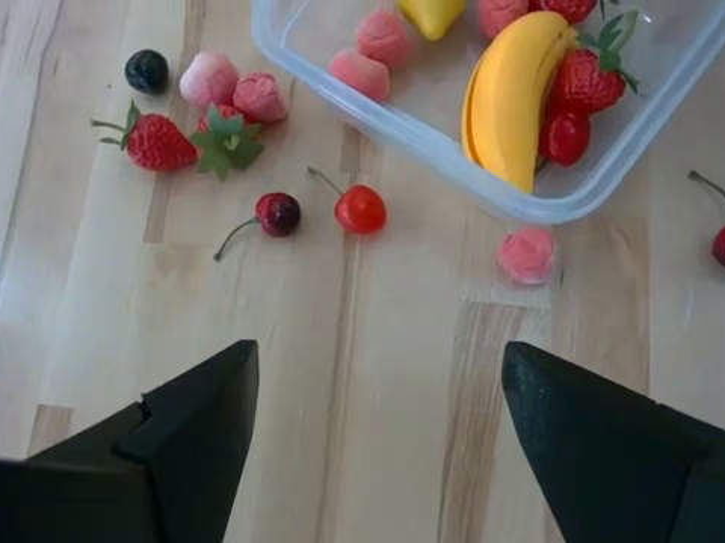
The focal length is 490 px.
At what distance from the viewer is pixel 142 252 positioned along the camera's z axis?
270mm

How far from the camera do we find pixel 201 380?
0.081m

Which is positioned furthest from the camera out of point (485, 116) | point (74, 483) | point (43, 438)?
point (43, 438)

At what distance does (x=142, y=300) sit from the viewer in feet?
0.864

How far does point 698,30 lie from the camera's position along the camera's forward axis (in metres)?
0.259

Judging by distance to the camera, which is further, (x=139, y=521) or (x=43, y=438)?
(x=43, y=438)

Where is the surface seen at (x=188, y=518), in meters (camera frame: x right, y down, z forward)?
(-0.025, 0.035, 0.068)

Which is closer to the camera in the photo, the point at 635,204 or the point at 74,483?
the point at 74,483

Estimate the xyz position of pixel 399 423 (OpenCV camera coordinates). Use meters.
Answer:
(0.017, 0.072, 0.233)

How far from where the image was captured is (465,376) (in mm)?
234

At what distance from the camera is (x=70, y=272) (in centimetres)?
27.3

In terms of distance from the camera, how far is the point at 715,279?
0.230 metres

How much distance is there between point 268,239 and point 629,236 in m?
0.180

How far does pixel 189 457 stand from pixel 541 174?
0.747ft

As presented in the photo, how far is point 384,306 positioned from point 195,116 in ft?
0.519

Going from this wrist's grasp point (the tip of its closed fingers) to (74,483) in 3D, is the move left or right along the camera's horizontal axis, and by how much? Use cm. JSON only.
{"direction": "left", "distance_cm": 3.1}

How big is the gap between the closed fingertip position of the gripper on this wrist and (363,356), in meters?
0.134

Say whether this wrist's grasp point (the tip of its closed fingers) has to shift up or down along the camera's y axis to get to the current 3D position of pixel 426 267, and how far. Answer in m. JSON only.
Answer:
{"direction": "up", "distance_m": 0.022}

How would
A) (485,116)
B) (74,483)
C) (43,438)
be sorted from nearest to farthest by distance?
(74,483), (485,116), (43,438)

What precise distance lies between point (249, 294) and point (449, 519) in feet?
0.475

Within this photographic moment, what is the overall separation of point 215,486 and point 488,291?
18.6 cm

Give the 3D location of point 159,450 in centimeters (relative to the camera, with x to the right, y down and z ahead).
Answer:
(-2.6, 2.3, 6.0)

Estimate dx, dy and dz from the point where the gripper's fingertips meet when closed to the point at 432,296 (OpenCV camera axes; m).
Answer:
(0.030, -0.008, 0.135)

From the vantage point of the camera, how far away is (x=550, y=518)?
8.53 inches

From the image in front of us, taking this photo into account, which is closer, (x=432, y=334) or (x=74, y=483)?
(x=74, y=483)

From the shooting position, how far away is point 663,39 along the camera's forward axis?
25.9 cm

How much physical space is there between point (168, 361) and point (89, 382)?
4.7 cm
